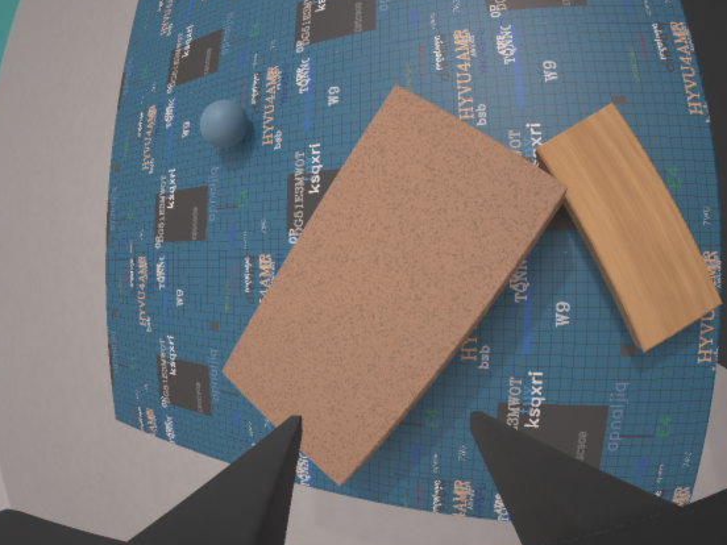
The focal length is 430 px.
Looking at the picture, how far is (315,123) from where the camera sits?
332mm

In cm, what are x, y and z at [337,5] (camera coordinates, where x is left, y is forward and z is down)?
(2.3, 32.3, -23.2)

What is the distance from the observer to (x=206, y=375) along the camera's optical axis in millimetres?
383

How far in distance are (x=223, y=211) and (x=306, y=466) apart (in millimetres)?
237

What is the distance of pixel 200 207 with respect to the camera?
0.382 metres

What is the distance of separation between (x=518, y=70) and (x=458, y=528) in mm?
1387

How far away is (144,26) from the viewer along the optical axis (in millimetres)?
432

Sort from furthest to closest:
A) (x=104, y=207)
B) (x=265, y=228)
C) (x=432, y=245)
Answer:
(x=104, y=207) → (x=265, y=228) → (x=432, y=245)

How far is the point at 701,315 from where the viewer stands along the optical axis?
19.9 cm

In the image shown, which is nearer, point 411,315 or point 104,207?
point 411,315

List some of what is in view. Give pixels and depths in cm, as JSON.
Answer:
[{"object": "block", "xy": [630, 227], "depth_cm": 21.7}, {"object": "box", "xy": [389, 278], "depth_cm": 24.4}, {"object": "ball", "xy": [224, 124], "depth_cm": 32.5}]

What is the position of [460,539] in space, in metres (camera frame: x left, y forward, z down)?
(-0.319, 1.216, 0.890)

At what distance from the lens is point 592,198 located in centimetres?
22.6

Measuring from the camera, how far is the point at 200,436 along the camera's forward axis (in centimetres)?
38.9

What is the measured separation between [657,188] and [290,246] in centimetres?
27.0

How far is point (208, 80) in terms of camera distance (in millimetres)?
381

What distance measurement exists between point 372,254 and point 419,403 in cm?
12.4

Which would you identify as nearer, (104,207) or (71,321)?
(104,207)
